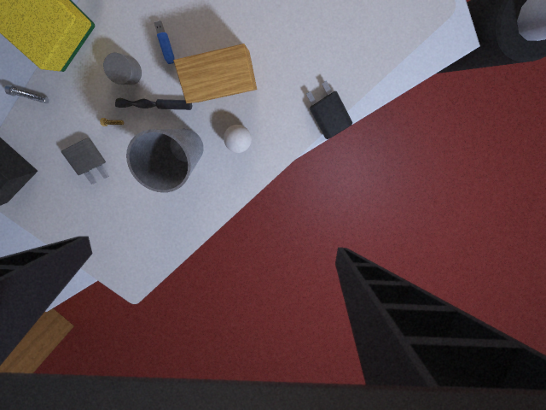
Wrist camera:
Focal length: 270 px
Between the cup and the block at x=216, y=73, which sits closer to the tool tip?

block

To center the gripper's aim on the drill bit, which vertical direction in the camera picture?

up

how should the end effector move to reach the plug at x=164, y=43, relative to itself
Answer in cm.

left by 10.2, then up by 11.5, then forward by 26.5

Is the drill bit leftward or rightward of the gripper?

left

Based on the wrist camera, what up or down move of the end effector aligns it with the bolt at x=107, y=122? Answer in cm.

up by 2.5

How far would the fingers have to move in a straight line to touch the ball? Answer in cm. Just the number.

23.9

